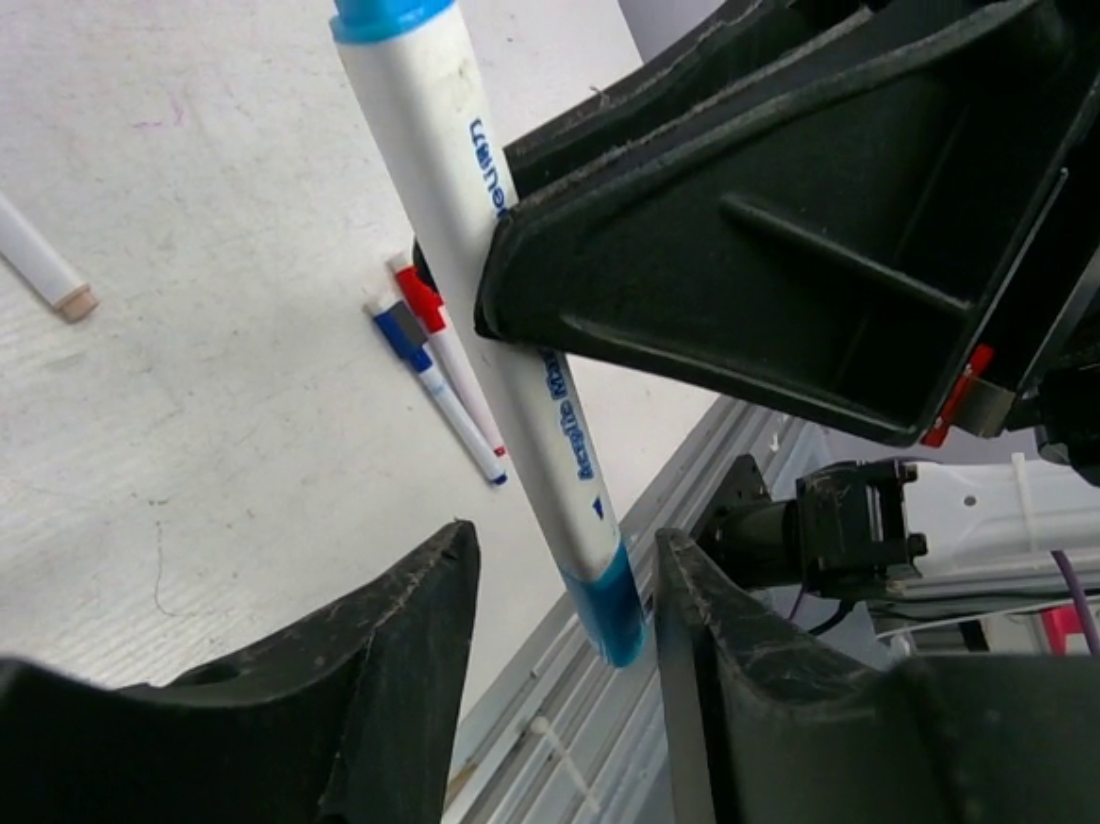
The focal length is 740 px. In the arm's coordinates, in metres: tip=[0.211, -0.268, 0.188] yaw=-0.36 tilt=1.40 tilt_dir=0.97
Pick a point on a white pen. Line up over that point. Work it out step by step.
White pen: pixel (404, 48)
Going straight down, the gripper lands at: (159, 625)
Offset right in the image: about -0.083 m (measured in the arm's xy plane; from this camera angle, the point appears right of the landing spot)
Offset up in the image: about 0.020 m
Image right, in the arm's axes = (cos(yaw), sin(yaw)) = (cos(-0.36), sin(-0.36)) = (0.936, -0.352)
Image up, in the arm's axes = (-sin(yaw), cos(yaw)) = (0.352, 0.936)
Move = offset right * image right + offset up * image up = -0.083 * (0.936, -0.352) + 0.020 * (0.352, 0.936) = (-0.071, 0.048) m
Goal = tip + move = (0.211, -0.268) + (-0.071, 0.048) = (0.140, -0.220) m
Length of the move = sqrt((-0.071)^2 + 0.048^2) = 0.086 m
Lined up to begin with (within 0.02 m)? 0.086 >= 0.02, so no
